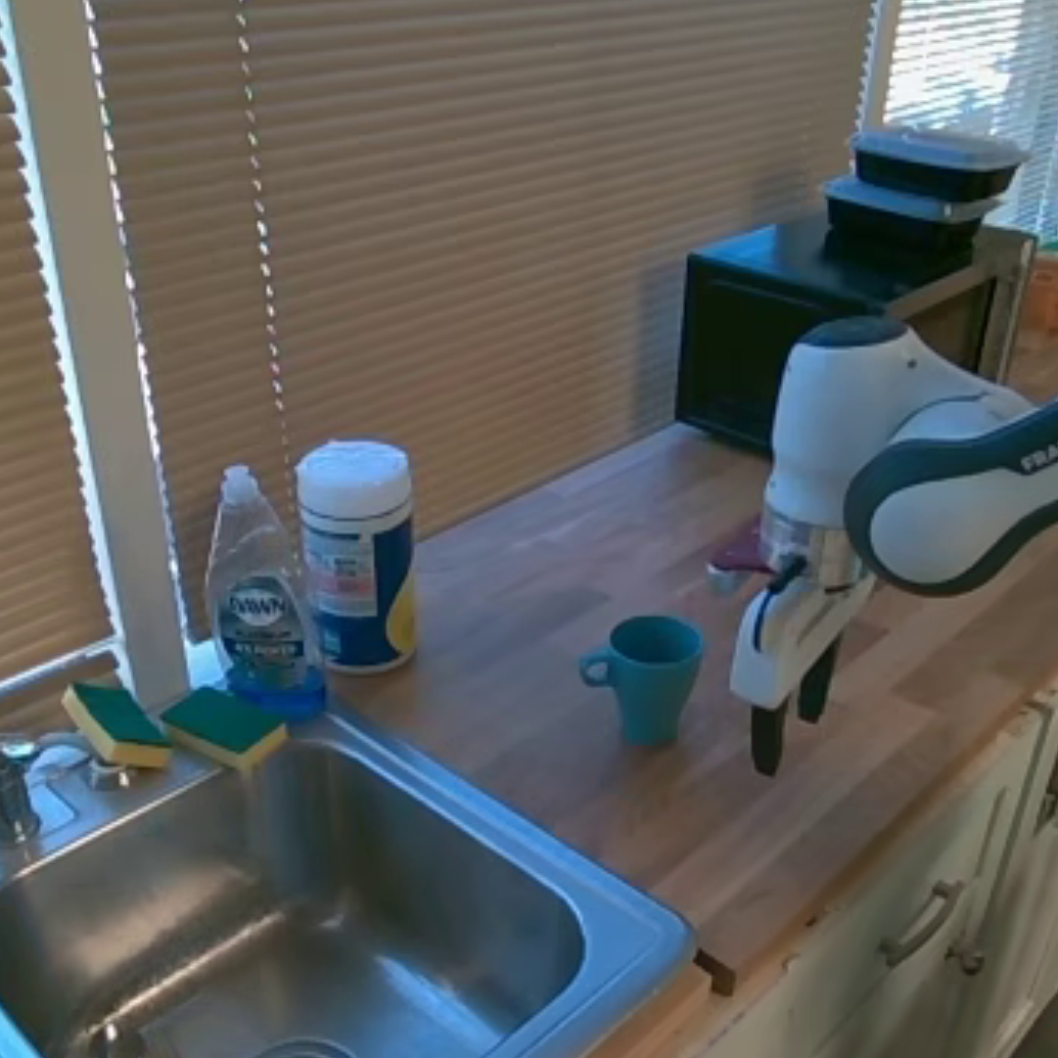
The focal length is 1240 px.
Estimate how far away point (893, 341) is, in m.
0.79
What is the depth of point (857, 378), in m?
0.80
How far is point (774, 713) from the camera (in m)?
0.92
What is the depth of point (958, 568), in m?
0.73
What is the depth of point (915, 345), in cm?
80.1
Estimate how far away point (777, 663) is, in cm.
85.6
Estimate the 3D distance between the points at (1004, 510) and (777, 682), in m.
0.21
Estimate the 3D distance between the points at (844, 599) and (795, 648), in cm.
9.0
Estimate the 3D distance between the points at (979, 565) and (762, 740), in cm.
26.9
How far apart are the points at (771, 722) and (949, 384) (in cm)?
27.9
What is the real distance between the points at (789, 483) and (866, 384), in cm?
8.9
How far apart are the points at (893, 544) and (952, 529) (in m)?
0.03
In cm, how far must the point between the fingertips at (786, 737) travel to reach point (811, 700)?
4.3
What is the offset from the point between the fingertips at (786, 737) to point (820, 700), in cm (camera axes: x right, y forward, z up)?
3.1, 1.4, 2.8
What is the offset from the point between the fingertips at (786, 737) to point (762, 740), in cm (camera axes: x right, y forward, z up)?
-3.2, -5.1, 0.4
